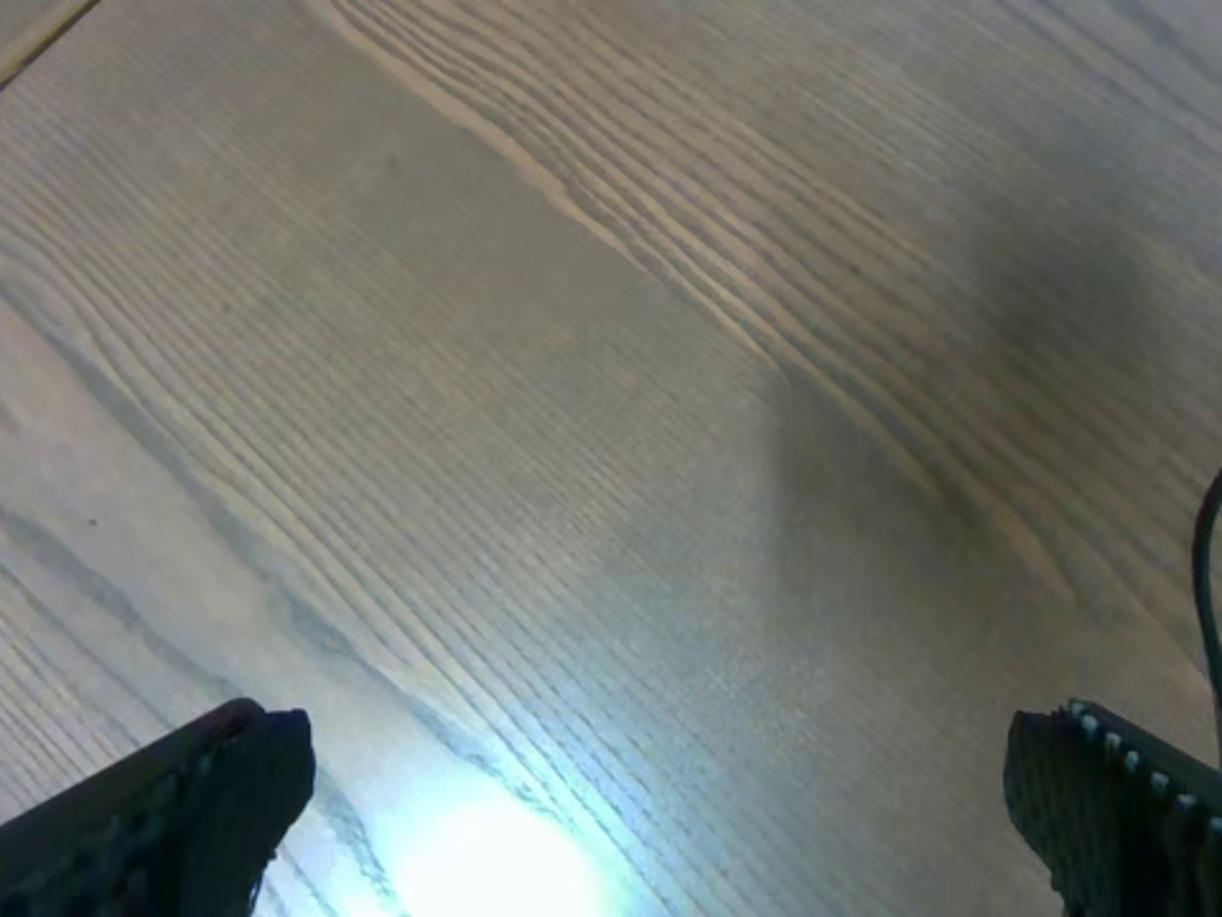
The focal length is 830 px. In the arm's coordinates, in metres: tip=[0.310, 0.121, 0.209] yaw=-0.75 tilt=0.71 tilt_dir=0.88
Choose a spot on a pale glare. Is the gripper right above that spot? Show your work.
Pale glare: at (495, 862)
Going straight down, the gripper lands at: (684, 696)
Error right in the image ≈ -0.069 m
Error up in the image ≈ -0.060 m
Image right, in the arm's axes = (cos(yaw), sin(yaw)) = (cos(-0.75), sin(-0.75)) = (0.732, -0.682)
Image up, in the arm's axes = (-sin(yaw), cos(yaw)) = (0.682, 0.732)
Move = error right × image right + error up × image up = -0.069 × (0.732, -0.682) + (-0.060) × (0.682, 0.732) = (-0.091, 0.003) m
Target = tip + move = (0.310, 0.121) + (-0.091, 0.003) = (0.219, 0.124) m
Length of the move = √((-0.091)² + 0.003²) = 0.091 m
Lined up (within 0.02 m)? 0.091 ≥ 0.02, so no
